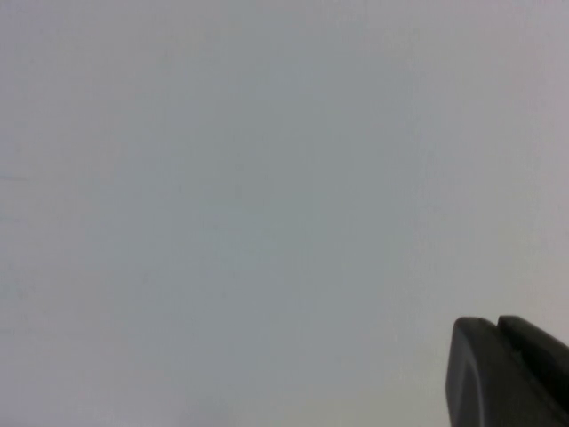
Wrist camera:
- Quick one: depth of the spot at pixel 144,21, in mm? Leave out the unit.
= 410
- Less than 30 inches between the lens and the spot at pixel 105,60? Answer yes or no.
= yes
